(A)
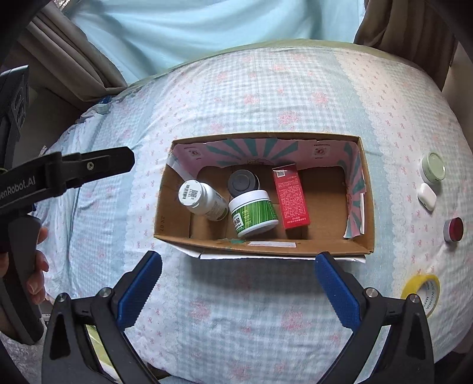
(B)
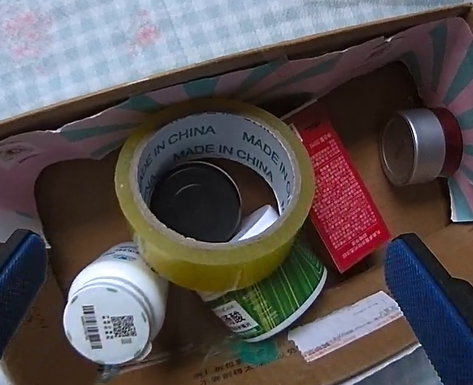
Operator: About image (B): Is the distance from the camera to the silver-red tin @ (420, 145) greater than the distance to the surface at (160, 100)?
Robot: Yes.
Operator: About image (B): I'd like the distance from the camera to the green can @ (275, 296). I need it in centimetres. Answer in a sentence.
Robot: The green can @ (275, 296) lies at roughly 21.3 cm from the camera.
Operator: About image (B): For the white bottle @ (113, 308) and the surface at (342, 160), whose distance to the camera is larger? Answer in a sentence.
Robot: When the white bottle @ (113, 308) and the surface at (342, 160) are compared by camera distance, the farther is the surface at (342, 160).
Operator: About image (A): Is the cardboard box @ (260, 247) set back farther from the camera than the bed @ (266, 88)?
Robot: No.
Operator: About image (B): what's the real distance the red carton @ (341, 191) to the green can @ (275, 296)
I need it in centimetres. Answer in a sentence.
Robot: The vector from the red carton @ (341, 191) to the green can @ (275, 296) has a length of 7.7 cm.
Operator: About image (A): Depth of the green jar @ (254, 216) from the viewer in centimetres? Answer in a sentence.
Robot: Measured from the camera, the green jar @ (254, 216) is 25.7 cm away.
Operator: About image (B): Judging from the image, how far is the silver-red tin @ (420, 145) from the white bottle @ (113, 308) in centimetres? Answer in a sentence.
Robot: The Euclidean distance from the silver-red tin @ (420, 145) to the white bottle @ (113, 308) measures 20.1 cm.
